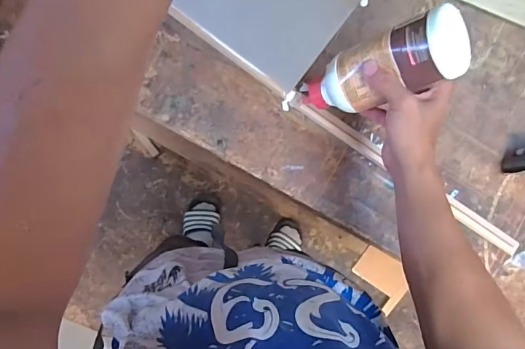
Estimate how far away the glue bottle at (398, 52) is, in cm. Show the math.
Edges: (303, 102), (466, 26)
True size ≈ 20.6 cm
Apparent size = √((466 - 303)² + (102 - 26)²) = 180 px
Focal length ≈ 420 px
Distance from the camera = focal length · true size / apparent size = 420 · 20.6 / 180 = 48.1 cm
